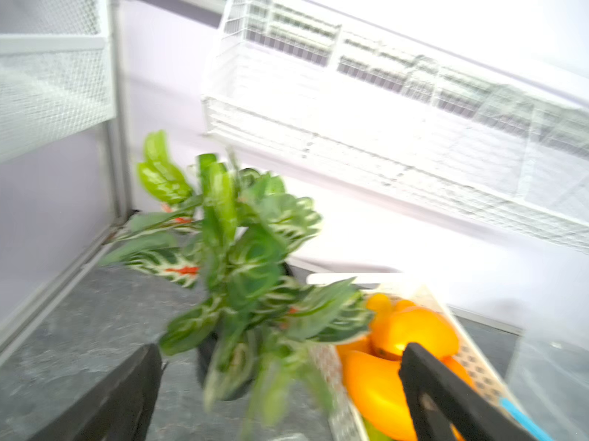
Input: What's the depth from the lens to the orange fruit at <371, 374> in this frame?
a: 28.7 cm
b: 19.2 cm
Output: a: 28.7 cm
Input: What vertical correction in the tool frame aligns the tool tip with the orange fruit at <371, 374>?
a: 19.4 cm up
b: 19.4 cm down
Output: b: 19.4 cm down
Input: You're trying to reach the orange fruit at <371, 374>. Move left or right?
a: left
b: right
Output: b: right
